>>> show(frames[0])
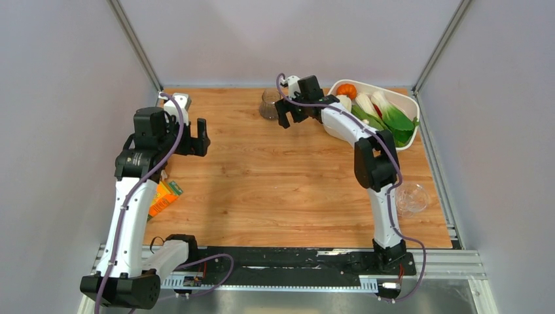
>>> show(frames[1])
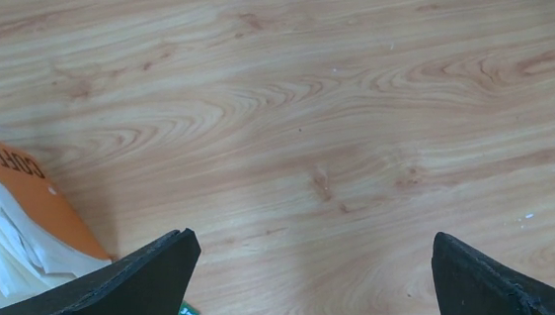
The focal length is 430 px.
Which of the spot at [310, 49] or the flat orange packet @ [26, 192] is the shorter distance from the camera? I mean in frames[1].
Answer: flat orange packet @ [26, 192]
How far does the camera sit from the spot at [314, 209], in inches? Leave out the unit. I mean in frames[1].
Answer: 16.2
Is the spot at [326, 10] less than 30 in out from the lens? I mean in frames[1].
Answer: Yes.
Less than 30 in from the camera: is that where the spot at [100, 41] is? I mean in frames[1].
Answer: Yes.
